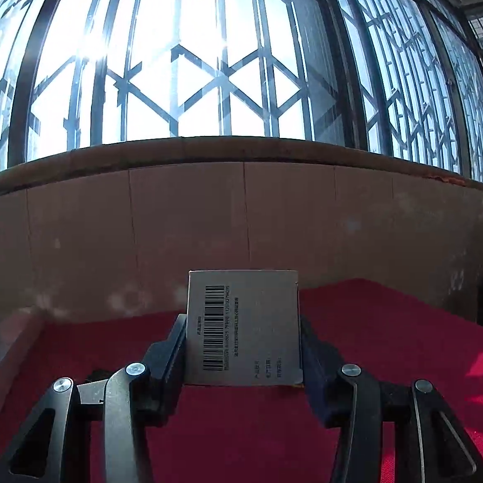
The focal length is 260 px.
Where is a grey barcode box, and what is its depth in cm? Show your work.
Location: (245, 326)
Edges: (185, 328), (299, 327)
Size in the image = √((299 − 185)² + (328 − 327)²) = 114 px
True size ≈ 4.6 cm
Distance from the camera = focal length × true size / size in the image = 260 × 4.6 / 114 = 10.5 cm
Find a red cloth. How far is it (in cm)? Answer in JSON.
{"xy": [390, 329], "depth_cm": 30.7}
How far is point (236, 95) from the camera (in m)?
0.60
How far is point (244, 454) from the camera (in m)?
0.16
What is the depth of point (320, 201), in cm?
47.9
